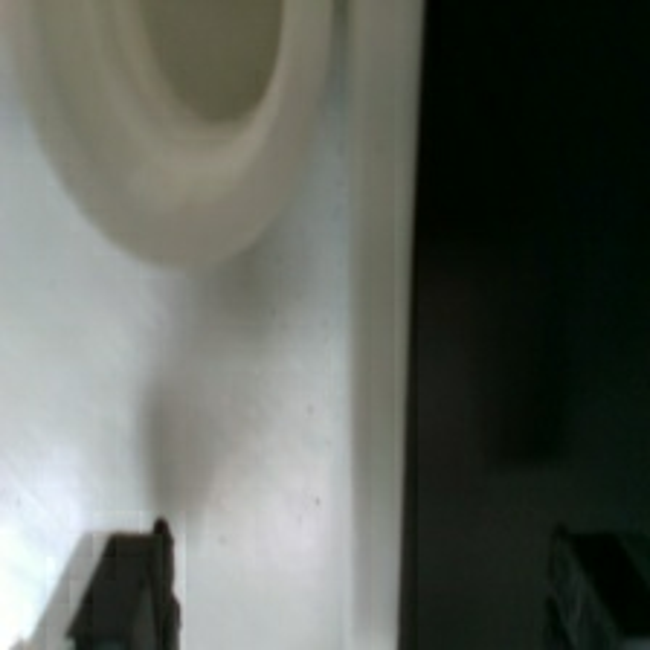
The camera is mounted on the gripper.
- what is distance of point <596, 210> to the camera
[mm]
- 83 millimeters
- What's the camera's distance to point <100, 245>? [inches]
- 3.2 inches
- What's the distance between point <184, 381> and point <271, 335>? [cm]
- 1.8 centimeters
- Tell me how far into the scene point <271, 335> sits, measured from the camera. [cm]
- 8.6 centimeters
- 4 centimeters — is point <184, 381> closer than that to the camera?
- No
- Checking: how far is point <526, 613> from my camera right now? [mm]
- 103 millimeters
